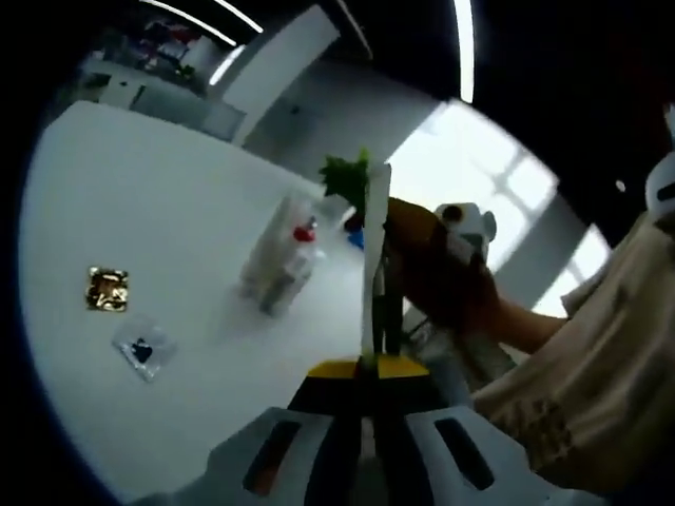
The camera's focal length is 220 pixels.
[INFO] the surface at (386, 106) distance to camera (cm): 230
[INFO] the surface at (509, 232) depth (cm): 201
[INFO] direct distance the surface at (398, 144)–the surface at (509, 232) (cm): 159
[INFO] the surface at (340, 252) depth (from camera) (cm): 81
